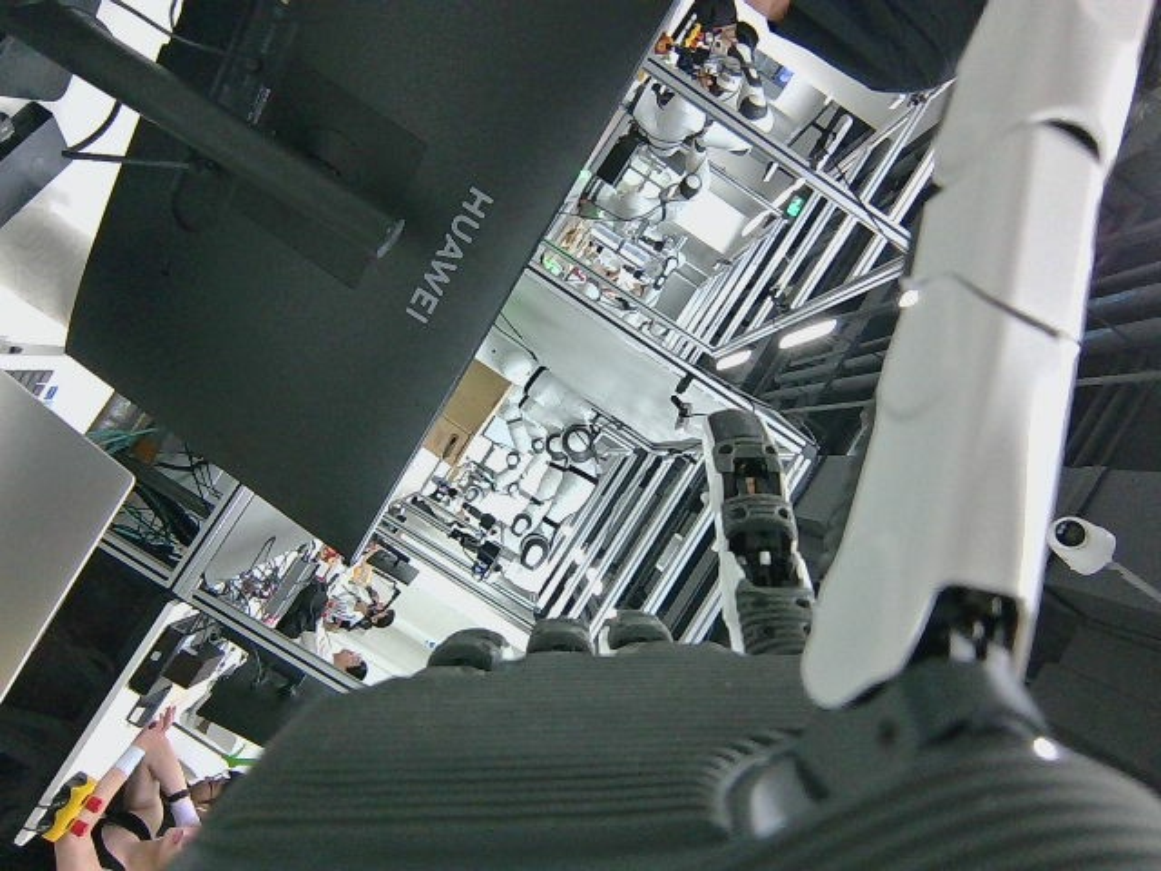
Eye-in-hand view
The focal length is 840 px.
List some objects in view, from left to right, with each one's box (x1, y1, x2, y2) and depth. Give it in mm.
1. silver monitor: [0, 374, 132, 700], 737 mm
2. black Huawei monitor: [67, 0, 669, 553], 652 mm

